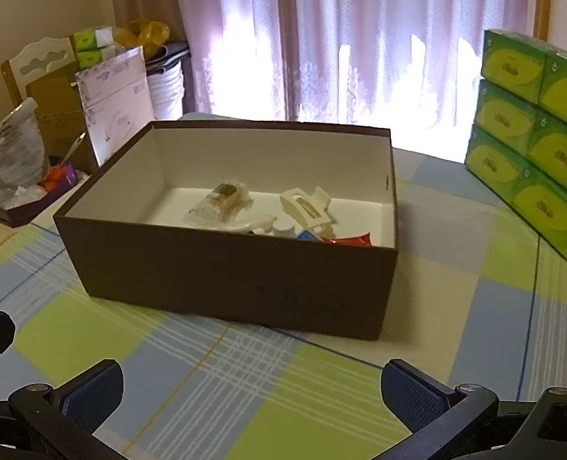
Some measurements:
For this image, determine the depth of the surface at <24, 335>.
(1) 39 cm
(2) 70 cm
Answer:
1
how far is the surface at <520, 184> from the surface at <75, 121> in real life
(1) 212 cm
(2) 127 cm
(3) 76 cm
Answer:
2
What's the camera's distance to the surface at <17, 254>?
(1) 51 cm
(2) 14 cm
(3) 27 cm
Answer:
1
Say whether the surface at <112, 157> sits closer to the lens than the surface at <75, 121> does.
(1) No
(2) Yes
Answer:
2
